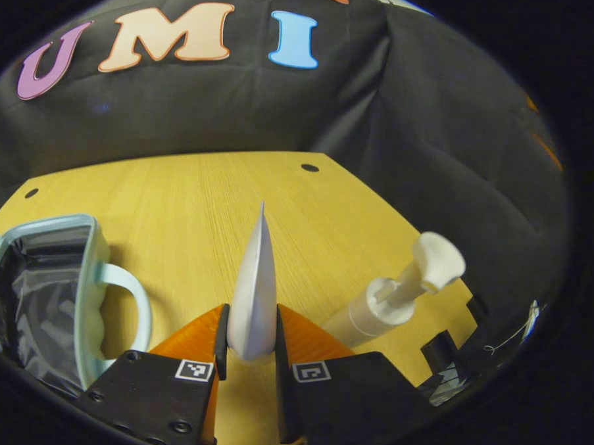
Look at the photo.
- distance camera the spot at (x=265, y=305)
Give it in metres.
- 0.097 m
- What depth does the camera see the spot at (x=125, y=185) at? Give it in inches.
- 14.0 in
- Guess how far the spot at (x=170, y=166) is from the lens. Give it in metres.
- 0.458 m
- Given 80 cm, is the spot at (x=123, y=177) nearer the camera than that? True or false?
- true
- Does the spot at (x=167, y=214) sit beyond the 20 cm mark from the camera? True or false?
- true
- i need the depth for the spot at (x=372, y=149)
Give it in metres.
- 0.782 m
